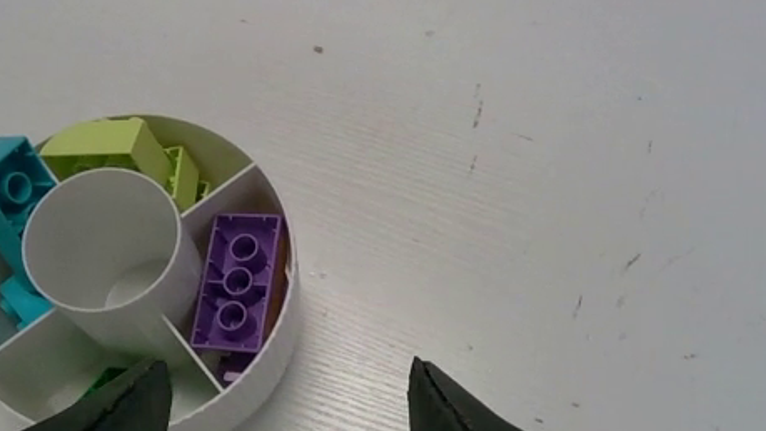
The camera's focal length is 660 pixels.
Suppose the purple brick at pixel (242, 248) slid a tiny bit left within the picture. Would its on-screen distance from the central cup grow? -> no
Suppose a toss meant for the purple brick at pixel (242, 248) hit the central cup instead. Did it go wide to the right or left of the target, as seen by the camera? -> left
